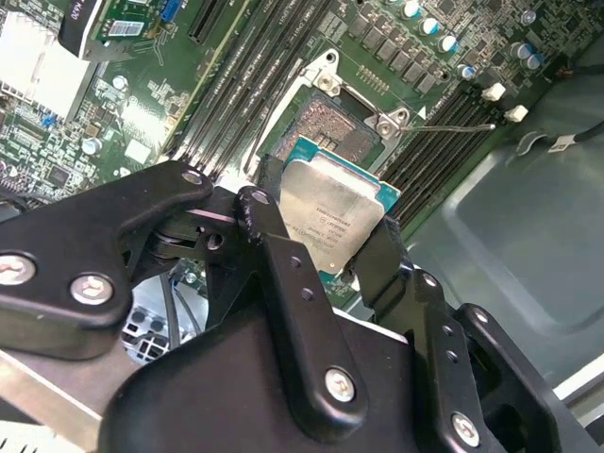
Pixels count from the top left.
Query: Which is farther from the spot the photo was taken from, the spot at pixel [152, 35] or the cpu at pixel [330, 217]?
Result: spot at pixel [152, 35]
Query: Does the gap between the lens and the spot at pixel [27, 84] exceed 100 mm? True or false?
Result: True.
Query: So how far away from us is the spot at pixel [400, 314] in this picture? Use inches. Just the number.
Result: 4.3
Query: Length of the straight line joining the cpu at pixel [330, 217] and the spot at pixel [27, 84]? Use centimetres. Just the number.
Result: 19.7
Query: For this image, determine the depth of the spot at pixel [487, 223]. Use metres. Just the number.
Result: 0.218
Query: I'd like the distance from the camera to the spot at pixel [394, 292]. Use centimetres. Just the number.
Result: 12.1
